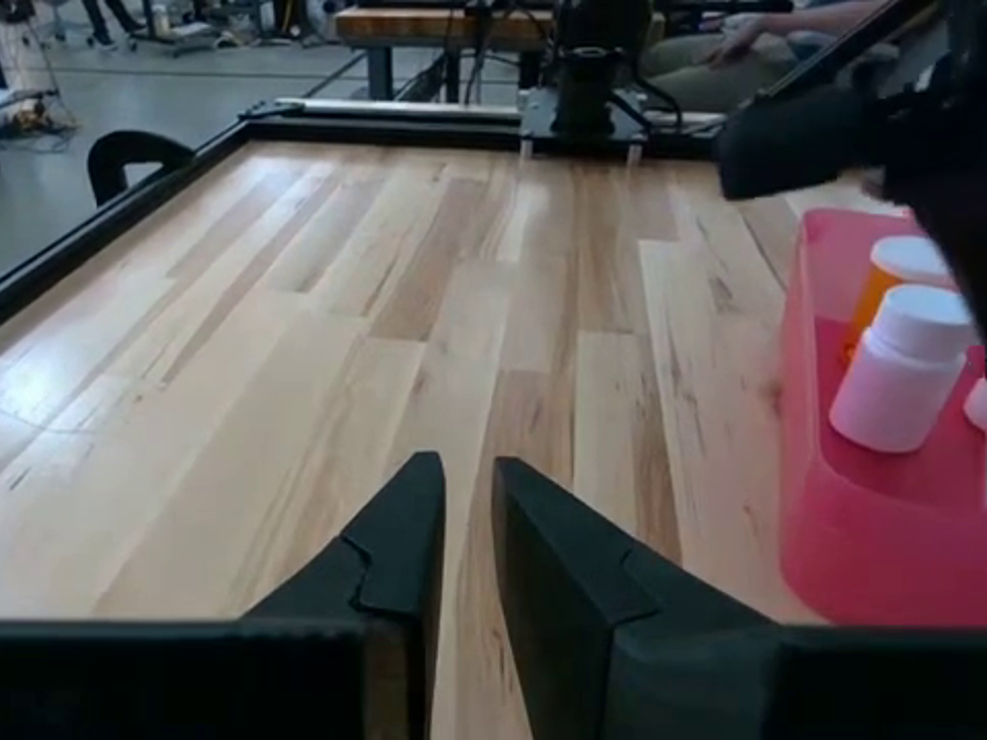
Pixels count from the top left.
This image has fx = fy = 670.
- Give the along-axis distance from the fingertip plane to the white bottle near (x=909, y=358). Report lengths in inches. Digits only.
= 6.9
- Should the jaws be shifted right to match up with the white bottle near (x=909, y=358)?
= yes
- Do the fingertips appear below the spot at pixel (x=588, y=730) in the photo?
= no
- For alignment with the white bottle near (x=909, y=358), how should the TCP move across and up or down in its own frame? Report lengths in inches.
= right by 8.1 and down by 1.4
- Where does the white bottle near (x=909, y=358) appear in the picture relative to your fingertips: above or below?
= above
